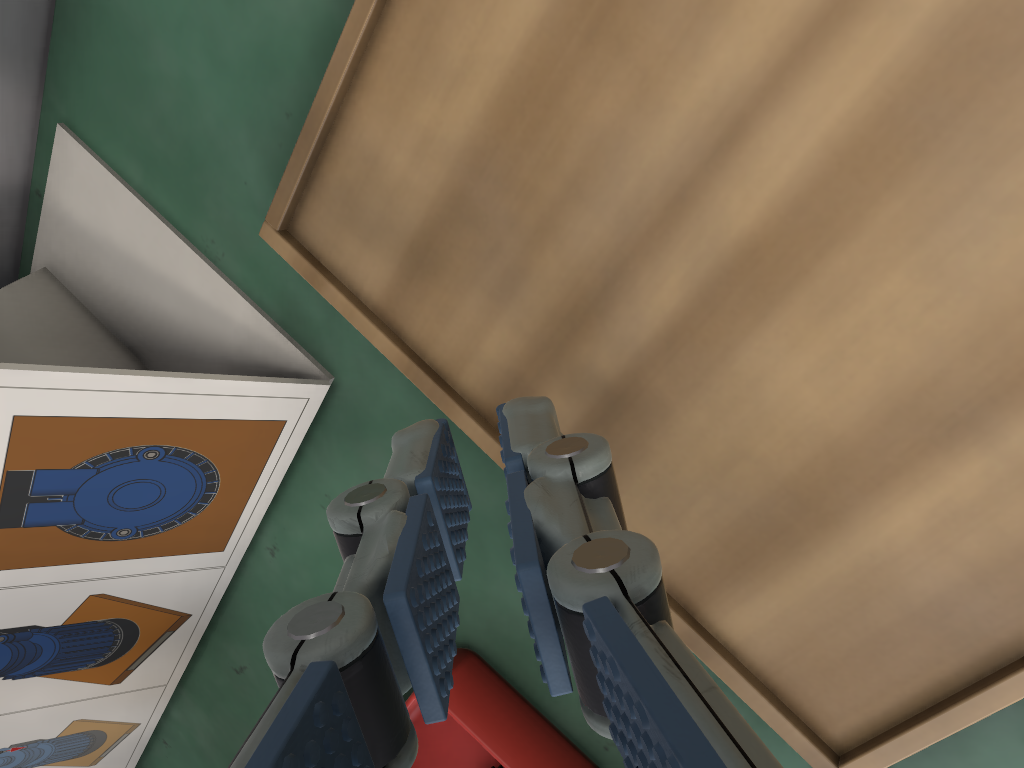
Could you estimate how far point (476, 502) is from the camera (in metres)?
0.331

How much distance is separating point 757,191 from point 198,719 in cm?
48.2

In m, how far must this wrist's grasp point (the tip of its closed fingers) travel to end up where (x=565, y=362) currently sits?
0.112

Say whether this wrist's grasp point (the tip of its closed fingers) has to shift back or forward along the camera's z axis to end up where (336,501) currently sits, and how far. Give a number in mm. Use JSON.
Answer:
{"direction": "back", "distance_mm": 19}

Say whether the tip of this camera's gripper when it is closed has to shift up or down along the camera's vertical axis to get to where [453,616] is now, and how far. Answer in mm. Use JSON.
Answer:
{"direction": "down", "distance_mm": 19}

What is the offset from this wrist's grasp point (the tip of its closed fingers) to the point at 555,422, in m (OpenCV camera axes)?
(0.016, -0.015, 0.006)

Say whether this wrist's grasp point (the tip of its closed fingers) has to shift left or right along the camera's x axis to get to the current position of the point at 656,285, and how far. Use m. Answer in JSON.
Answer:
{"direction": "right", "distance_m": 0.052}

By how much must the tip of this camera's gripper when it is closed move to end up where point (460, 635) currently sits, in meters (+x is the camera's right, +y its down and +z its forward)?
(-0.018, 0.094, 0.194)

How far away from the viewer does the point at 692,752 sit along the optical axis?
0.244 feet

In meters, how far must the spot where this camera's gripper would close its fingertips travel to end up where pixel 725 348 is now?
0.110

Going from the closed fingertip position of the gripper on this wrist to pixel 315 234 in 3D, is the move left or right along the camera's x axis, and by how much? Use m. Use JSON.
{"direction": "left", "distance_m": 0.072}

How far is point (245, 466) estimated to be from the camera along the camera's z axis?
0.361 m

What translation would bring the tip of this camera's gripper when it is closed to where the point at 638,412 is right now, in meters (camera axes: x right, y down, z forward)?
(0.049, -0.014, 0.097)

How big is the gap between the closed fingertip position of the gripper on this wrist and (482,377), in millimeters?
127

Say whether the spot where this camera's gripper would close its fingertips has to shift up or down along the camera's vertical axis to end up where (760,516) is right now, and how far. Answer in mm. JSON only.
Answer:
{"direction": "down", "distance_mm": 20}

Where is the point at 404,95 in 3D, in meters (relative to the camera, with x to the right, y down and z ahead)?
(-0.037, -0.100, 0.270)

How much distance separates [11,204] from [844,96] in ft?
1.347

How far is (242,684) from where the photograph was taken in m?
0.470

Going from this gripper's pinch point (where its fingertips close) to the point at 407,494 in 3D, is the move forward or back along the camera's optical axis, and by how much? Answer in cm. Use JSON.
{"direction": "back", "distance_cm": 2.0}

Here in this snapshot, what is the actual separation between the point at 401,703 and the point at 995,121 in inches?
7.54
